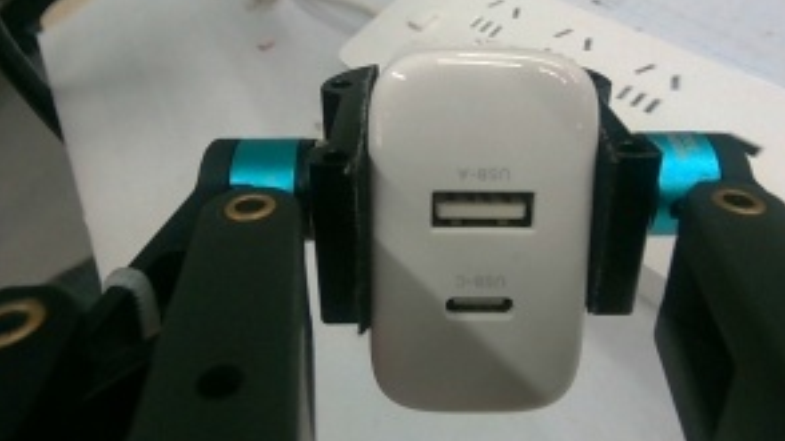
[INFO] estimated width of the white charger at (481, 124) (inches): 1.4
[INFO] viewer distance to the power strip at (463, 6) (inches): 11.4
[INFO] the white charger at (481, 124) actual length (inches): 2.4
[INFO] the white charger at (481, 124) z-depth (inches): 3.6
